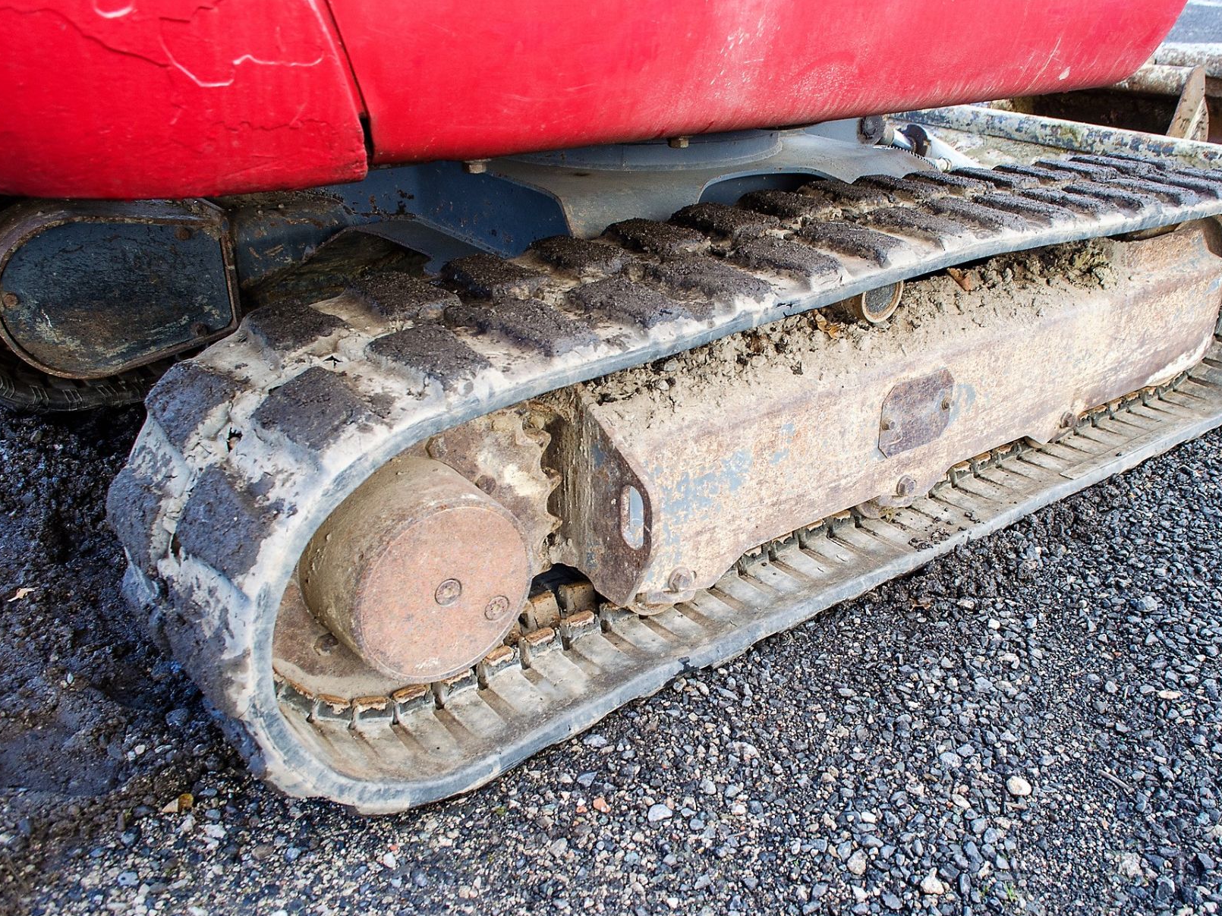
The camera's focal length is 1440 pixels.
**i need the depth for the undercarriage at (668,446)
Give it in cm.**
196.2cm

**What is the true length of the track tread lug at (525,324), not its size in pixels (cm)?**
18.5cm

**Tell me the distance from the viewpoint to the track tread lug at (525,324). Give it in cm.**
173.0cm

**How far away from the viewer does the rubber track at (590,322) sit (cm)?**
176.6cm

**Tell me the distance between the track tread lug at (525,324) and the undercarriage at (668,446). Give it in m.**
0.321m

